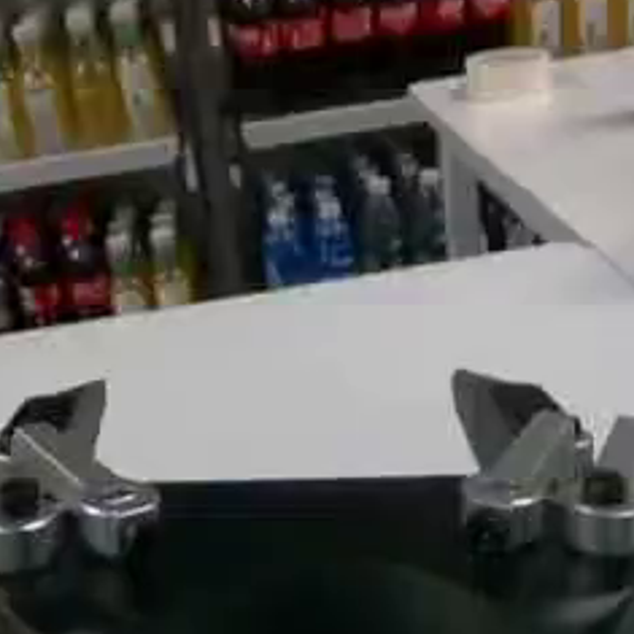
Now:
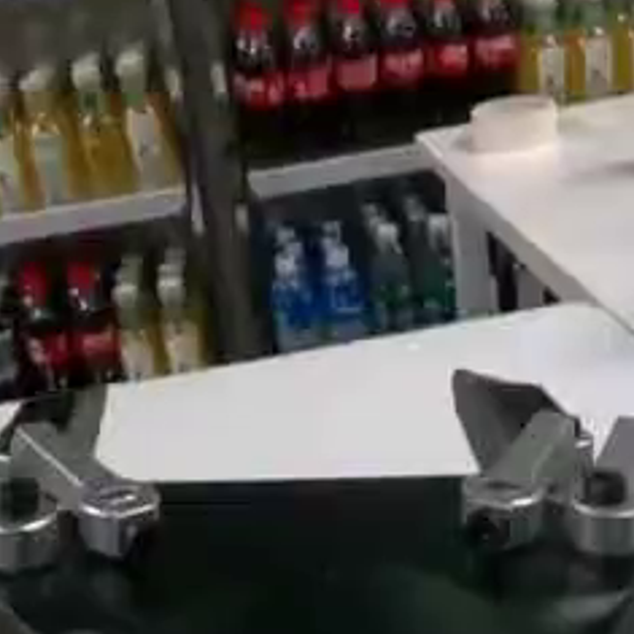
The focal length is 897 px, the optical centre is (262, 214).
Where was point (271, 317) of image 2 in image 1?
[261, 264]
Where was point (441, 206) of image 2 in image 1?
[433, 160]
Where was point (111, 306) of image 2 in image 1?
[104, 255]
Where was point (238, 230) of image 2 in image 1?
[231, 184]
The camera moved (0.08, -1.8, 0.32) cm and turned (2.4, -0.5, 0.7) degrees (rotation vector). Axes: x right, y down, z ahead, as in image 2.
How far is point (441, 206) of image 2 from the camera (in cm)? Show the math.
Match in image 1: (433, 160)
Lens distortion: small
Without the rotation = (433, 160) rotated by (-2.4, 0.5, -0.7) degrees = (440, 195)
Parallax in y = 195 - 206 = -11 px
Pixels from centre = 195 - 214 = -19 px
Depth = (focal length * move down - pixels from centre * move ahead) / parallax = (897 * (-1.8) - (-19) * 0.32) / (-11) = (-1614.6 - (-6.08)) / (-11) = -1608.52 / (-11) = 146.2 cm
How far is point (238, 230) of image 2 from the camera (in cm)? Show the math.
Match in image 1: (231, 184)
Lens distortion: small
Without the rotation = (231, 184) rotated by (-2.4, 0.5, -0.7) degrees = (239, 222)
Parallax in y = 222 - 230 = -8 px, too small to triangulate
Depth ≈ 130.1 cm
